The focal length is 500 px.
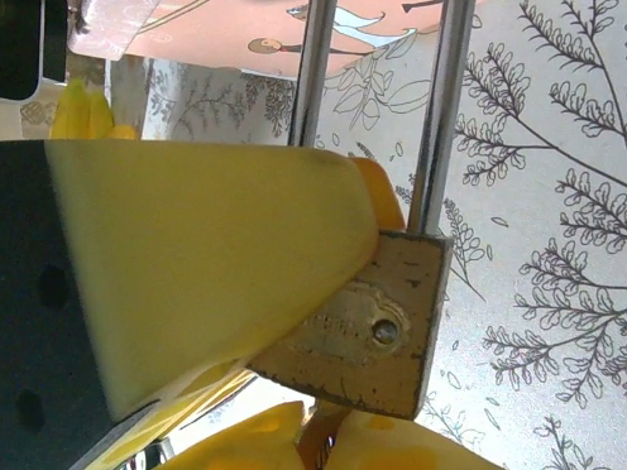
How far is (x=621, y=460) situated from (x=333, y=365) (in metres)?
0.069

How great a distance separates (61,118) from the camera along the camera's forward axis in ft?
1.678

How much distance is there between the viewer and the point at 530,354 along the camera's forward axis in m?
0.113

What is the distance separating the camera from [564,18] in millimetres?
105

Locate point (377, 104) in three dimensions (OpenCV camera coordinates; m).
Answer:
(0.020, -0.042, 0.158)

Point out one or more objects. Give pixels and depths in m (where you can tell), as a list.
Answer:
- key [315,440]: 0.075 m
- silvery shackle [446,76]
- padlock [369,331]: 0.067 m

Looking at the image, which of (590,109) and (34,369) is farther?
(590,109)

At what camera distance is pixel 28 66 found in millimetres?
118

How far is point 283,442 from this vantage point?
0.241 feet

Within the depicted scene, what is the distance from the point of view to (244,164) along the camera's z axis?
0.203ft

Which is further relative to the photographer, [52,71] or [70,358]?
[52,71]

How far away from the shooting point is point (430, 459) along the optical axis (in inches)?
2.74

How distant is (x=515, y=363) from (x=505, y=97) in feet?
0.207

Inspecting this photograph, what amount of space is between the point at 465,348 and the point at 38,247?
10.4 cm

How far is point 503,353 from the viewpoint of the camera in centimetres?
11.9

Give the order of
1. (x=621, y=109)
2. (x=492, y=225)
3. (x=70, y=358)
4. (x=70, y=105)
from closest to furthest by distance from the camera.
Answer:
(x=70, y=358) < (x=621, y=109) < (x=492, y=225) < (x=70, y=105)

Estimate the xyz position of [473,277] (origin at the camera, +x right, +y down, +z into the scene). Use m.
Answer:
(0.041, 0.011, 0.126)

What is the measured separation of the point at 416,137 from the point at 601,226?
0.059 metres
